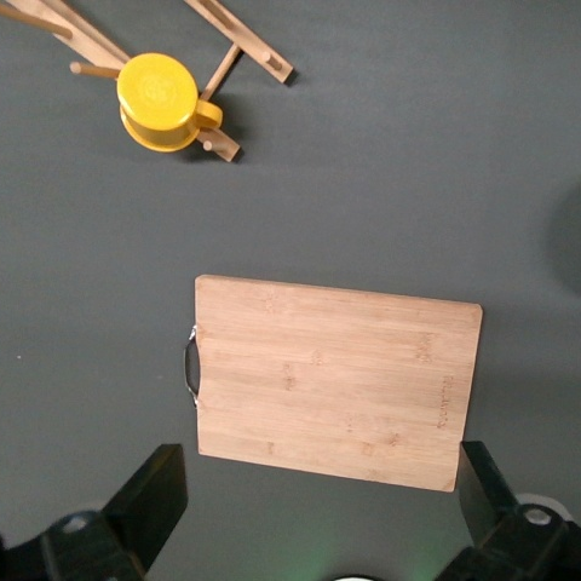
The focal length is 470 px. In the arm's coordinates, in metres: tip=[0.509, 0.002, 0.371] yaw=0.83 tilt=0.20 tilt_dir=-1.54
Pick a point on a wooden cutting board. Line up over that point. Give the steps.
Wooden cutting board: at (334, 381)
Spot straight below the gripper: (391, 275)
Error right in the image ≈ -0.066 m
Error up in the image ≈ -0.126 m
Image right, in the arm's axes = (cos(yaw), sin(yaw)) = (cos(0.83), sin(0.83)) = (0.675, 0.738)
Image up, in the arm's axes = (-sin(yaw), cos(yaw)) = (-0.738, 0.675)
Move = error right * image right + error up * image up = -0.066 * (0.675, 0.738) + (-0.126) * (-0.738, 0.675) = (0.048, -0.134) m
Target = tip + move = (0.509, 0.002) + (0.048, -0.134) = (0.557, -0.132) m
Length of the move = sqrt(0.048^2 + (-0.134)^2) = 0.142 m
Lined up before moving (within 0.02 m)? 0.142 >= 0.02, so no
